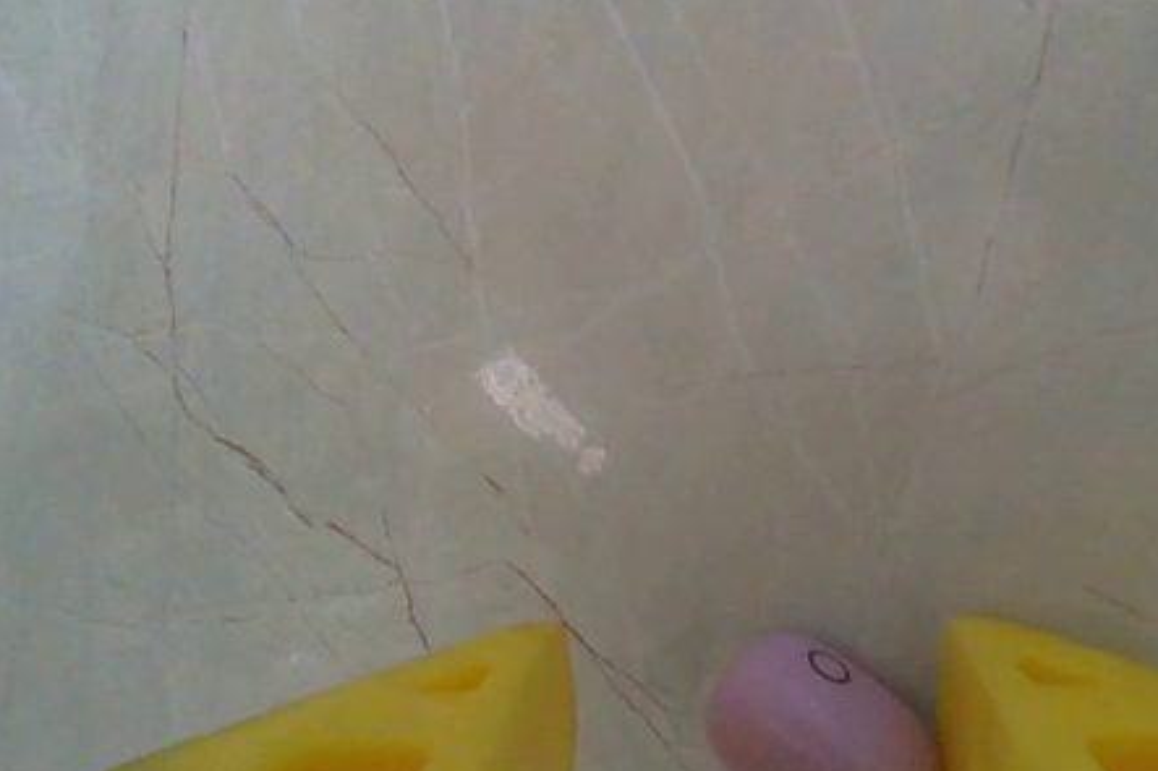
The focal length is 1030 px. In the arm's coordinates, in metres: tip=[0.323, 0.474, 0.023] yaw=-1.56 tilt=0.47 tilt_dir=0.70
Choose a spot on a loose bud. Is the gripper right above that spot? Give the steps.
Loose bud: pixel (819, 751)
Spot straight below the gripper: (753, 673)
Error right in the picture ≈ 0.007 m
Error up in the picture ≈ -0.005 m
Picture right, in the arm's axes = (cos(yaw), sin(yaw)) = (cos(-1.56), sin(-1.56)) = (0.011, -1.000)
Picture up, in the arm's axes = (-sin(yaw), cos(yaw)) = (1.000, 0.011)
Move = error right · picture right + error up · picture up = 0.007 · (0.011, -1.000) + (-0.005) · (1.000, 0.011) = (-0.005, -0.007) m
Goal = tip + move = (0.323, 0.474) + (-0.005, -0.007) = (0.318, 0.467) m
Distance to move = √((-0.005)² + (-0.007)²) = 0.009 m
Lined up (within 0.02 m)? 0.009 < 0.02, so yes
